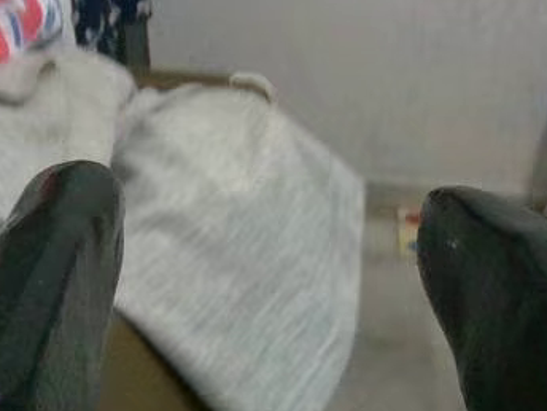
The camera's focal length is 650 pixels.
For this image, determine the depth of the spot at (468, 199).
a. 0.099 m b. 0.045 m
a
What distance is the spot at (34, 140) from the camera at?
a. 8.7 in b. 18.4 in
a
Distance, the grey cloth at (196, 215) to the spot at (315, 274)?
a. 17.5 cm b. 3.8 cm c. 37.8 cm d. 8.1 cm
d
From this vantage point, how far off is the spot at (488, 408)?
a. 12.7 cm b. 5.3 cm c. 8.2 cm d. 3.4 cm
c
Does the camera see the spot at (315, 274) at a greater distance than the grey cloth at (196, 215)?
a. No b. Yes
b
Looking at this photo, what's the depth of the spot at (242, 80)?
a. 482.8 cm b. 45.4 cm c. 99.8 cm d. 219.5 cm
b
